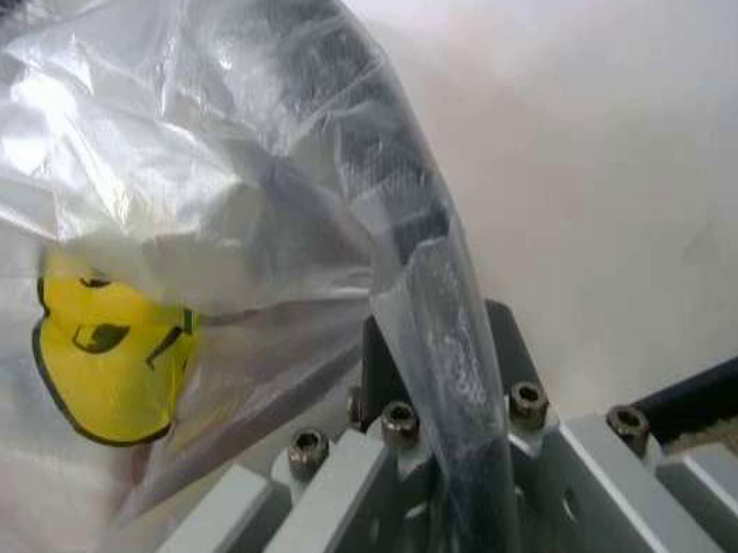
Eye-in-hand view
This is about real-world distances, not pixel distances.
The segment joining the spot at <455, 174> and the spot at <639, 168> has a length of 14.6 cm.
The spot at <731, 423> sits 42.9 cm from the camera.
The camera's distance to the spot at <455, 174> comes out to 39.0 cm.
